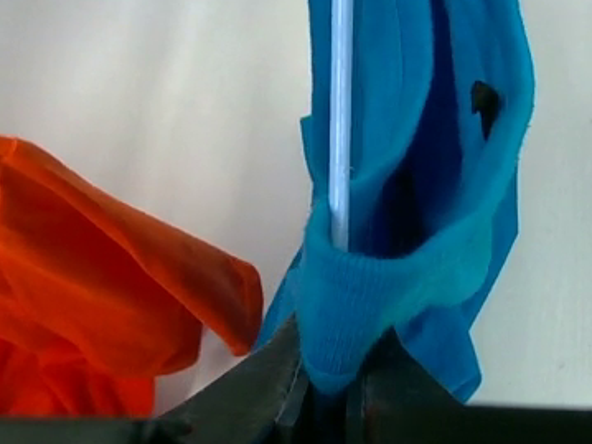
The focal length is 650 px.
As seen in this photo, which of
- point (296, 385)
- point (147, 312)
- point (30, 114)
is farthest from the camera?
point (30, 114)

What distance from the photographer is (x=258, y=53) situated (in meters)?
0.563

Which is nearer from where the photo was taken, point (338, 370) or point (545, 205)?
point (338, 370)

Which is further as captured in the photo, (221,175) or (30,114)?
(30,114)

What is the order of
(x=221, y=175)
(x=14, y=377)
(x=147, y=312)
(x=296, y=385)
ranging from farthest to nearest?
(x=221, y=175) > (x=14, y=377) > (x=147, y=312) > (x=296, y=385)

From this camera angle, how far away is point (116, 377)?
1.408 ft

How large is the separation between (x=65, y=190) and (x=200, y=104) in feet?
1.063

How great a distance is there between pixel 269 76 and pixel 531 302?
283 millimetres

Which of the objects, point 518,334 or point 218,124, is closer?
point 518,334

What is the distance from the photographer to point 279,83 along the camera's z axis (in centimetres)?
54.8

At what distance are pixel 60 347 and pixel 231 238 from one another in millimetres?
148

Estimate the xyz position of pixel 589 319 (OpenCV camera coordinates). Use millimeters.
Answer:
(206, 68, 432)

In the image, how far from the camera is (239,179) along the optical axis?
52.4 cm

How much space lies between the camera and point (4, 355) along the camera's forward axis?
0.437 meters

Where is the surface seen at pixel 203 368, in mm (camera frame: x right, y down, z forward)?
(-66, 106, 474)

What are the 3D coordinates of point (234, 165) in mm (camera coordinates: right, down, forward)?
(-48, -45, 529)

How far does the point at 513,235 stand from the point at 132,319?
272mm

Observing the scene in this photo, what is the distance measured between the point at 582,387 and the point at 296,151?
0.912ft

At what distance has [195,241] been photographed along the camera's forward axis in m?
0.343

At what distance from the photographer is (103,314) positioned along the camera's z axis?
327mm

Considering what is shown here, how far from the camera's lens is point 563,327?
434 mm

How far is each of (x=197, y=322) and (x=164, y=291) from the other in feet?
0.245

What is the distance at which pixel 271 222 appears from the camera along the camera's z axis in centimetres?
50.6
